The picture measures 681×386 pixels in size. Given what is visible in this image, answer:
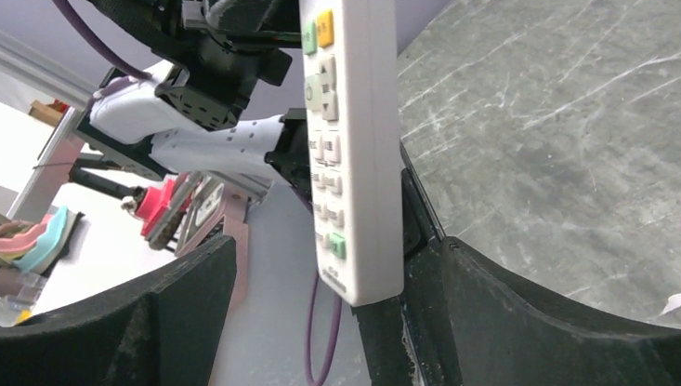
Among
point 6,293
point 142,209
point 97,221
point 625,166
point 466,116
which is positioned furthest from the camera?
point 97,221

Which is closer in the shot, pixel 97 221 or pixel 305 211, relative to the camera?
pixel 305 211

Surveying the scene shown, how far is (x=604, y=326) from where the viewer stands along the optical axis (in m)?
0.064

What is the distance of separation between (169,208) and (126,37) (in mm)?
862

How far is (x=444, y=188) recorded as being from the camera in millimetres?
422

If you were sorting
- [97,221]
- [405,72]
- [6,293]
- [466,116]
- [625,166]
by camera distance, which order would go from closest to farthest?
1. [625,166]
2. [466,116]
3. [405,72]
4. [6,293]
5. [97,221]

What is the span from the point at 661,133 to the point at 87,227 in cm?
323.6

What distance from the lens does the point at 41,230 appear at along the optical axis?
105.86 inches

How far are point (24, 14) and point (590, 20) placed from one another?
713 millimetres

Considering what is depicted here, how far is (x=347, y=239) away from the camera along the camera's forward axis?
130mm

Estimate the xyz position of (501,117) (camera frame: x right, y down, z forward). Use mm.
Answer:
(164, -77, 405)

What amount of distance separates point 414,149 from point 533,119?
0.497 ft

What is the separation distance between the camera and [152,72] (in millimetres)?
379

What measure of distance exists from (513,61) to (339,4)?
374 millimetres

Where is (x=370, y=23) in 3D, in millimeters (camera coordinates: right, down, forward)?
(9, -49, 117)

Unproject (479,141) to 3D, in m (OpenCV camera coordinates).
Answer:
(0.145, -0.053, 0.413)

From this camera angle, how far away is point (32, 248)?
262.9cm

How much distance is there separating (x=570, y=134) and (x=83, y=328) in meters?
0.365

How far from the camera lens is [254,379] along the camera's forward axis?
523mm

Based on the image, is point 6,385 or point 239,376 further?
point 239,376

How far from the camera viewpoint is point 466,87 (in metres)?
0.469

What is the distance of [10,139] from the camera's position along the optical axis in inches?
113.67

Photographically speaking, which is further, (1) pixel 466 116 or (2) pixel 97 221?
(2) pixel 97 221
